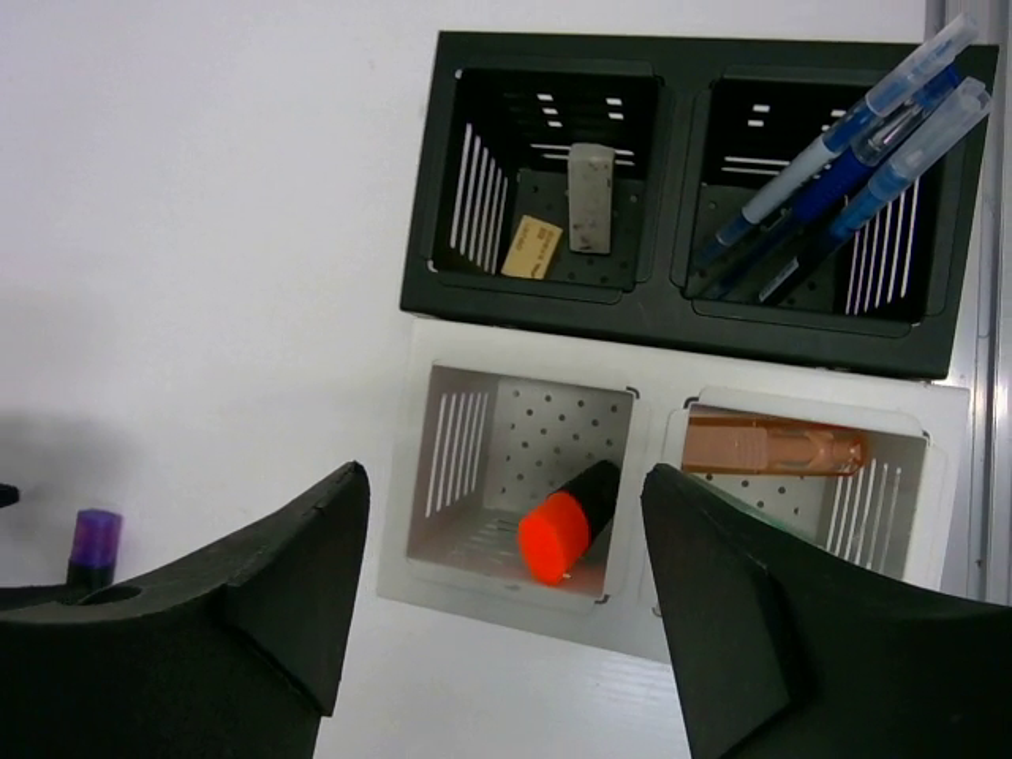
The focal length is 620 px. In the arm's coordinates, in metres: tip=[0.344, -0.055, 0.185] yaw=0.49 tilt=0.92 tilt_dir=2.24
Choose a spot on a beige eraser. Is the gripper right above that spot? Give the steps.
Beige eraser: at (535, 241)
Where the gripper would land: (588, 443)
Gap right in the image ≈ -0.023 m
Gap up in the image ≈ 0.103 m
Image right, in the arm's axes = (cos(yaw), sin(yaw)) = (cos(0.49), sin(0.49)) = (0.882, 0.471)
Image up, in the arm's axes = (-sin(yaw), cos(yaw)) = (-0.471, 0.882)
Move = gap right × image right + gap up × image up = -0.023 × (0.882, 0.471) + 0.103 × (-0.471, 0.882) = (-0.069, 0.080) m
New position = tip + move = (0.344, -0.055) + (-0.069, 0.080) = (0.275, 0.025) m
Length of the move = √((-0.069)² + 0.080²) = 0.106 m
Lined up (within 0.02 m)? 0.106 ≥ 0.02, so no
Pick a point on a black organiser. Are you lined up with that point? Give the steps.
Black organiser: at (701, 117)
Where the gripper would land: (588, 443)
Gap right in the image ≈ 0.053 m
Gap up in the image ≈ 0.116 m
Image right, in the arm's axes = (cos(yaw), sin(yaw)) = (cos(0.49), sin(0.49)) = (0.882, 0.471)
Image up, in the arm's axes = (-sin(yaw), cos(yaw)) = (-0.471, 0.882)
Move = gap right × image right + gap up × image up = 0.053 × (0.882, 0.471) + 0.116 × (-0.471, 0.882) = (-0.008, 0.127) m
New position = tip + move = (0.344, -0.055) + (-0.008, 0.127) = (0.336, 0.072) m
Length of the move = √((-0.008)² + 0.127²) = 0.127 m
Lined up (within 0.02 m)? 0.127 ≥ 0.02, so no
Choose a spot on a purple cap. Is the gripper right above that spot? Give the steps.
Purple cap: at (97, 533)
Where the gripper would land: (588, 443)
Gap right in the image ≈ -0.318 m
Gap up in the image ≈ -0.059 m
Image right, in the arm's axes = (cos(yaw), sin(yaw)) = (cos(0.49), sin(0.49)) = (0.882, 0.471)
Image up, in the arm's axes = (-sin(yaw), cos(yaw)) = (-0.471, 0.882)
Move = gap right × image right + gap up × image up = -0.318 × (0.882, 0.471) + (-0.059) × (-0.471, 0.882) = (-0.253, -0.202) m
New position = tip + move = (0.344, -0.055) + (-0.253, -0.202) = (0.091, -0.257) m
Length of the move = √((-0.253)² + (-0.202)²) = 0.324 m
Lined up (within 0.02 m)? 0.324 ≥ 0.02, so no
